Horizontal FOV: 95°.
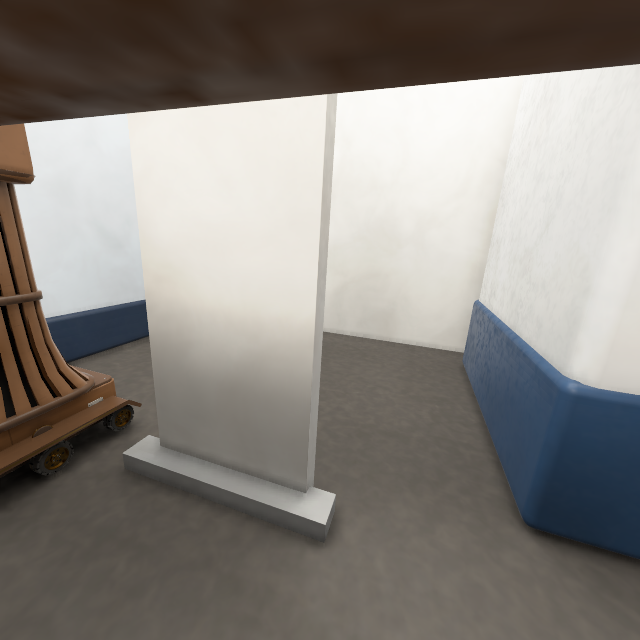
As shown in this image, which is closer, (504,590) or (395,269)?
(504,590)

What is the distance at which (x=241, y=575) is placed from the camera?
0.664m

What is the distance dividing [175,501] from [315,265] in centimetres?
78.3

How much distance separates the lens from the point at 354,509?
2.774 ft

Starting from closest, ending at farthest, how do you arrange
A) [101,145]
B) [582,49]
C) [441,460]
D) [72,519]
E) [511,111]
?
[582,49]
[72,519]
[441,460]
[101,145]
[511,111]

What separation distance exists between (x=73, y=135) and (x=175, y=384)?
159.1cm

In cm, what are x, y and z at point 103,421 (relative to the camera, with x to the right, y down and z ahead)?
(-86.9, 40.7, 116.9)

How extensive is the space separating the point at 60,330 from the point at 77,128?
1.081 meters

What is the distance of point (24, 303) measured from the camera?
0.838 metres

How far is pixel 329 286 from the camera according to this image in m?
2.400

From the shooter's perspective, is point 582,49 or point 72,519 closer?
point 582,49

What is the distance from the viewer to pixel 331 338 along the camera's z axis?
234.3cm

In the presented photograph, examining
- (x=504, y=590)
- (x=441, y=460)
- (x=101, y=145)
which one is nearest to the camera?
(x=504, y=590)

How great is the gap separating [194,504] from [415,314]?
6.124 ft

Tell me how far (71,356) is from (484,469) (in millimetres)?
2103

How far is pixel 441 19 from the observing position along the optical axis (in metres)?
0.075

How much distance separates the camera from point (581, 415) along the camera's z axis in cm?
70.0

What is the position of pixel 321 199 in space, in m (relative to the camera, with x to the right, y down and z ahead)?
(0.003, -0.256, 0.619)

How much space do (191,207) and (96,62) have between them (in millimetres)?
691

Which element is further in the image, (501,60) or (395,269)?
(395,269)

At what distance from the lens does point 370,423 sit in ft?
4.124

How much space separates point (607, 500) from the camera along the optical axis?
0.725m

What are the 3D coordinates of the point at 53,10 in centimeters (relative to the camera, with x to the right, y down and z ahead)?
(-7.3, -8.4, 7.9)
